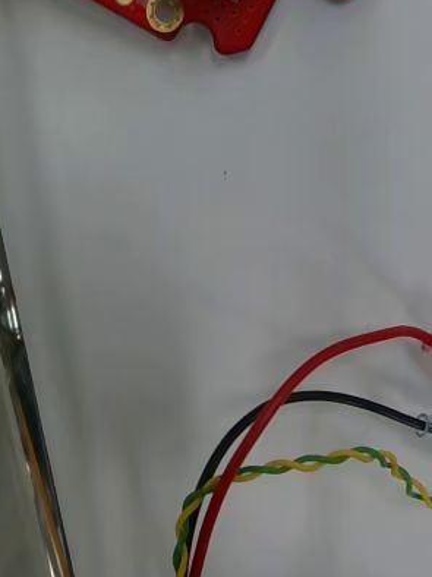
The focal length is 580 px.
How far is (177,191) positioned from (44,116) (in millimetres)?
27

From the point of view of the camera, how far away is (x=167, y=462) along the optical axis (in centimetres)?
12.3

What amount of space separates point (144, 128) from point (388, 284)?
0.174ft

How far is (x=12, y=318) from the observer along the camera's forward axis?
0.115 meters

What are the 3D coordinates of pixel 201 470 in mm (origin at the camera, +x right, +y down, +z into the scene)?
(-3, 40, 123)

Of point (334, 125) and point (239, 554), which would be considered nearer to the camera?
point (334, 125)

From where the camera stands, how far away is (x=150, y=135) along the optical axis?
10.5 centimetres

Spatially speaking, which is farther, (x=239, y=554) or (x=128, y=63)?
(x=239, y=554)

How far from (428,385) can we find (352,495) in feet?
0.096

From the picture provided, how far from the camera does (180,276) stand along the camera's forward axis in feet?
0.367

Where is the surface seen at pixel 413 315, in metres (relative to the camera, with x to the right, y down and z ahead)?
(0.037, 0.005, 0.112)

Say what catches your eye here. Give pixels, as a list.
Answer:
- black wire (327, 397)
- red wire (302, 371)

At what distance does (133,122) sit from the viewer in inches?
4.13

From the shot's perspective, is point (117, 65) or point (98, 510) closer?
point (117, 65)

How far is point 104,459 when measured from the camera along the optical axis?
0.405 feet

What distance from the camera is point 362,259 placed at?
0.359ft

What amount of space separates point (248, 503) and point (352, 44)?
9.2 cm

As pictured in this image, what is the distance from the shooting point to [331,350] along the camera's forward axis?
0.113 metres
